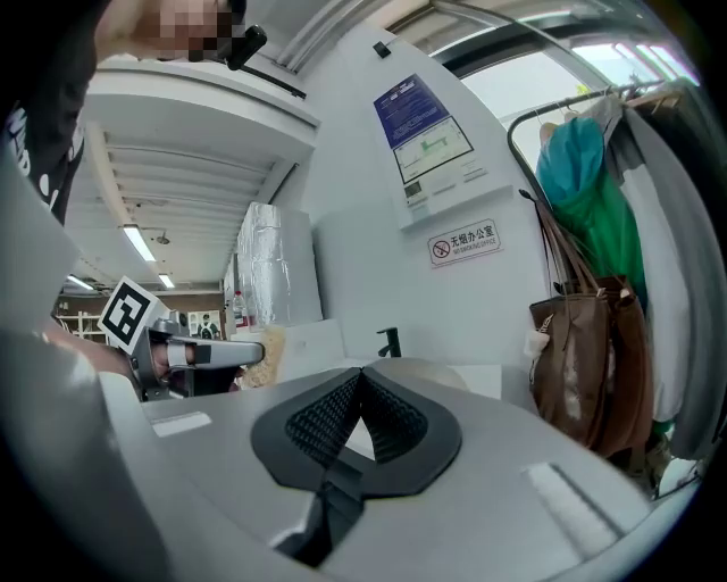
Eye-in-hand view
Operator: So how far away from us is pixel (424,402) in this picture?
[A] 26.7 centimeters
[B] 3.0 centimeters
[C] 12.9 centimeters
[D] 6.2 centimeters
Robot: [D]
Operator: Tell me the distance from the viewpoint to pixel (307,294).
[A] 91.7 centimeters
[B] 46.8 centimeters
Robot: [A]
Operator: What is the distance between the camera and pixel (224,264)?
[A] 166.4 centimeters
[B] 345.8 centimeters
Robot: [B]
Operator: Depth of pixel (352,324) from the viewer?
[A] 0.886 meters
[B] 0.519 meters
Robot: [A]
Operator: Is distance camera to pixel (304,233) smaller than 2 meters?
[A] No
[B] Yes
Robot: [B]
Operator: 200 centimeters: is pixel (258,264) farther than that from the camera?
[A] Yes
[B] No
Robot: [B]
